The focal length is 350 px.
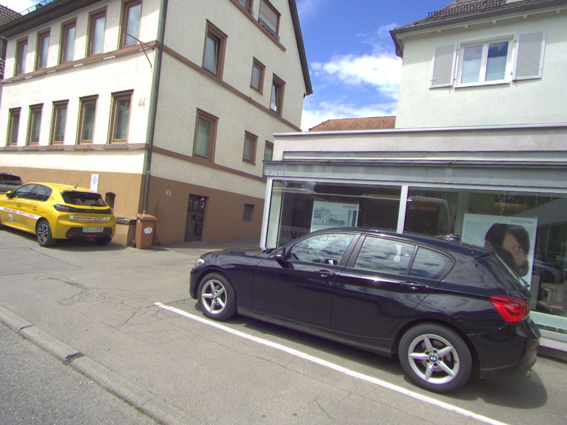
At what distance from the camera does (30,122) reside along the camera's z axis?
536 inches

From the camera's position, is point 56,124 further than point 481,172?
Yes

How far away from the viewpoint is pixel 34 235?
9.01 m

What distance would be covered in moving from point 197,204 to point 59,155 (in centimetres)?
540

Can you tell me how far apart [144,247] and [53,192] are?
8.40ft

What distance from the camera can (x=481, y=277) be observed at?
3.35 m

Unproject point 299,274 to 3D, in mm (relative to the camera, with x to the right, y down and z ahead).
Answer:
(182, 687, 4029)

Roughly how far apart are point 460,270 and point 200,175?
32.0ft

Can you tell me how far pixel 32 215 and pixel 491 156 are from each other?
9.75 meters

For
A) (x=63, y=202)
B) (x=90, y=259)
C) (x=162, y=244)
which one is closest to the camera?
(x=90, y=259)

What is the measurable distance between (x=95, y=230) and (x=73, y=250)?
26.4 inches

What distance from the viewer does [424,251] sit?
3.62 meters

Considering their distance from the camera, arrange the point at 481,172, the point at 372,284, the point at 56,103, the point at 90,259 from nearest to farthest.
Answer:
the point at 372,284 < the point at 481,172 < the point at 90,259 < the point at 56,103

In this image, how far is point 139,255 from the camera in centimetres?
860

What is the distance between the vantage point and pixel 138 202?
989cm

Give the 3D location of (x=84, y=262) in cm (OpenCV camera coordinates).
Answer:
(-420, 102, 715)

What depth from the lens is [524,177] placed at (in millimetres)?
4899

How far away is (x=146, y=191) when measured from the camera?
9.89 metres

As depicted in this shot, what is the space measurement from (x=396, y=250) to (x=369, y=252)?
764 mm

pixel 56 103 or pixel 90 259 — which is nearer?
pixel 90 259

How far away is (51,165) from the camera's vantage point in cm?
1251

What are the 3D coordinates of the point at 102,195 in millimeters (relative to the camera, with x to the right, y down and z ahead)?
(-5711, -505, 10759)

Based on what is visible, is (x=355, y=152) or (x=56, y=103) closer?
(x=355, y=152)
